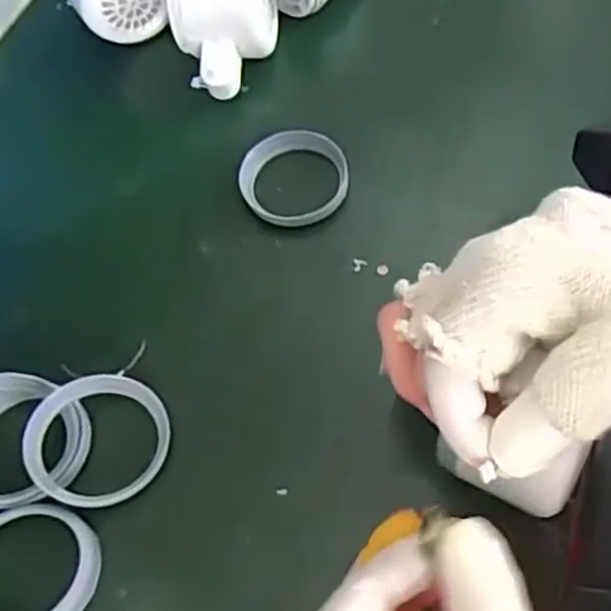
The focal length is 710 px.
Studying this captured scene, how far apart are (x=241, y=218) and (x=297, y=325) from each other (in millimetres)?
72

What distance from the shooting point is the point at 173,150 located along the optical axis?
443 mm

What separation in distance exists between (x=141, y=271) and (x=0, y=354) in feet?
0.255

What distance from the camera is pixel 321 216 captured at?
0.398 m

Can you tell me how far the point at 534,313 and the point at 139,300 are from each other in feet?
0.764

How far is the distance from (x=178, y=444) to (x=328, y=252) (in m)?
0.122

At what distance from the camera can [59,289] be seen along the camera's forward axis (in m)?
0.408

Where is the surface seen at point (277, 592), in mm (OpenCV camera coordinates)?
(-9, 125, 323)

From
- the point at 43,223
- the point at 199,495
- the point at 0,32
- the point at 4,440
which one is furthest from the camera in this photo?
the point at 0,32

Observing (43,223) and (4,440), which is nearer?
(4,440)

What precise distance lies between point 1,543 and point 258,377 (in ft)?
0.420

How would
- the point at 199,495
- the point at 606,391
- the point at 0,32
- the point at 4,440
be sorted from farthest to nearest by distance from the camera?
the point at 0,32, the point at 4,440, the point at 199,495, the point at 606,391

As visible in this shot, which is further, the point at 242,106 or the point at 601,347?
the point at 242,106

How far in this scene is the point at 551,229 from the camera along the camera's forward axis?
23.4 cm

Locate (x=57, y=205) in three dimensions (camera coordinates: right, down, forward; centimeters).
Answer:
(-13.3, -5.6, 43.4)

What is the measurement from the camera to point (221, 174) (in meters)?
0.424

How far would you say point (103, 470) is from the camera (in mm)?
355

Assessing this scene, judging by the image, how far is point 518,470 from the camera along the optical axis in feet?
0.735

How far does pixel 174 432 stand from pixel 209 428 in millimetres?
16

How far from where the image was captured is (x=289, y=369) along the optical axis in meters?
0.370

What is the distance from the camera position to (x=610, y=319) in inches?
8.48

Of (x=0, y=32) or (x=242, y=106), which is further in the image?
(x=0, y=32)

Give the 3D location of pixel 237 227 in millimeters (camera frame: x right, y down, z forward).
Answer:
(-34, -43, 406)
